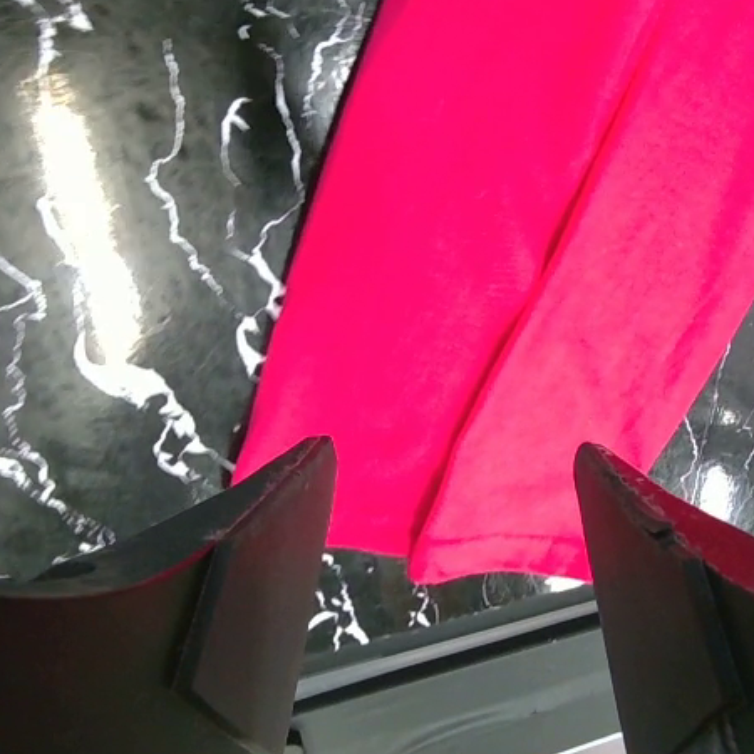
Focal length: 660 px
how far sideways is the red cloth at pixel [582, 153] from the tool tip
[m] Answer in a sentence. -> Measured sideways from the fingers, the position of the red cloth at pixel [582, 153] is 0.046 m right.
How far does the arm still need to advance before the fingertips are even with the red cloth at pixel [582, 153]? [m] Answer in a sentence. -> The approach-axis offset between the TCP and the red cloth at pixel [582, 153] is 0.139 m.
